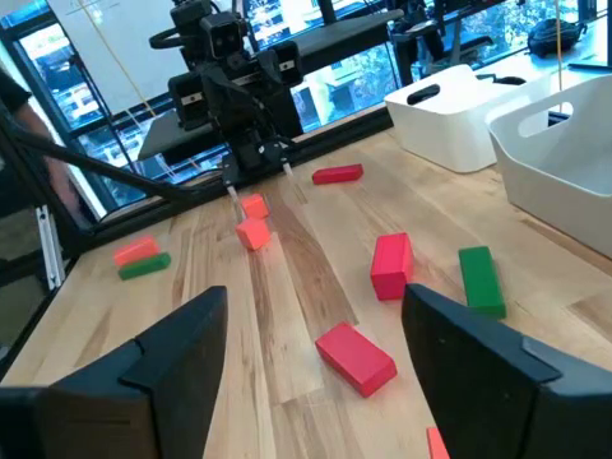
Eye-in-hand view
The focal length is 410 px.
<question>If you stretched a string from the surface at column 225, row 439 straight to the surface at column 205, row 22, how long would it be? No need to be exact. Say it as you would aloud.</question>
<answer>twenty inches</answer>
<question>Can you tell how far the surface at column 389, row 182 is from the camera? No need to be exact. Say it as you would aloud.</question>
<answer>twenty-two inches</answer>
<question>Find the depth of the surface at column 205, row 22. No need to be exact. Say it as you would aloud.</question>
<answer>twenty-one inches</answer>
<question>how far is the surface at column 295, row 343 from the surface at column 527, row 26 in real life
No need to be exact. Say it as you would aloud.</question>
<answer>one hundred fifty-five inches</answer>
<question>Distance between the surface at column 389, row 182 and the surface at column 161, row 181 please
No need to be exact. Say it as you would aloud.</question>
<answer>seventeen inches</answer>
<question>Verify: the surface at column 225, row 439 has smaller depth from the camera than the surface at column 295, row 343. Answer yes or no.</question>
<answer>yes</answer>
<question>Tell me the distance from the viewpoint to the surface at column 161, row 181. No need to be exact. Say it as you would aloud.</question>
<answer>thirty inches</answer>
